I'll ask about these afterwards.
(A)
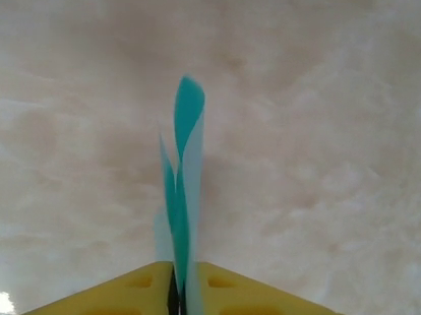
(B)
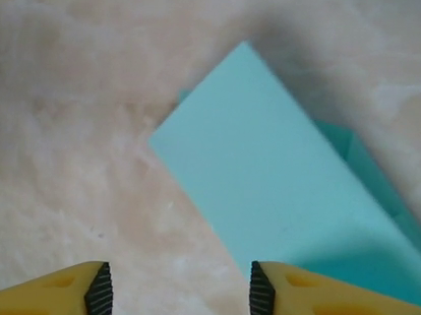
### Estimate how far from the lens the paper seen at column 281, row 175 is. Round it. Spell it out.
twenty centimetres

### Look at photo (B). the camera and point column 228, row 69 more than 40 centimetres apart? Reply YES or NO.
NO

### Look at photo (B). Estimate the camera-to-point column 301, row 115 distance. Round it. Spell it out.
eighteen centimetres

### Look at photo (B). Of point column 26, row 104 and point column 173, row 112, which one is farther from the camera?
point column 26, row 104

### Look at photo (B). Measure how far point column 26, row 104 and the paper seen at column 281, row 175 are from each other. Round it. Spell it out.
twenty-two centimetres

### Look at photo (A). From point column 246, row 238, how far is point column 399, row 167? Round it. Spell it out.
sixteen centimetres

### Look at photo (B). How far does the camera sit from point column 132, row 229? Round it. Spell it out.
twenty-eight centimetres

